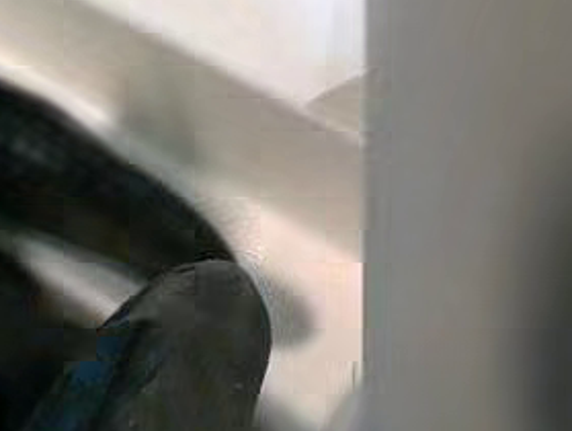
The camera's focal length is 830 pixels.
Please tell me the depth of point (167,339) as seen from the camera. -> 7.8 centimeters from the camera.
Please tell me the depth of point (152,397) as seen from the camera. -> 7.3 centimeters from the camera.
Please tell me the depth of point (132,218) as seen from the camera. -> 15.0 centimeters from the camera.
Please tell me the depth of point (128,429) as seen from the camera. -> 7.0 centimeters from the camera.
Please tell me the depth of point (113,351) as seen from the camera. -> 7.4 centimeters from the camera.
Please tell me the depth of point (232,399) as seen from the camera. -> 8.0 centimeters from the camera.
